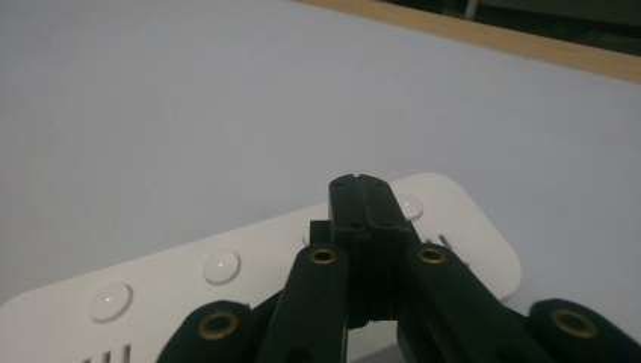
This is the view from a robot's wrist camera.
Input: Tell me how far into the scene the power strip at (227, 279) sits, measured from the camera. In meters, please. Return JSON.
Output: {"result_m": 0.133}
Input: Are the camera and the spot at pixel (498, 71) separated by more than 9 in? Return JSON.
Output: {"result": true}
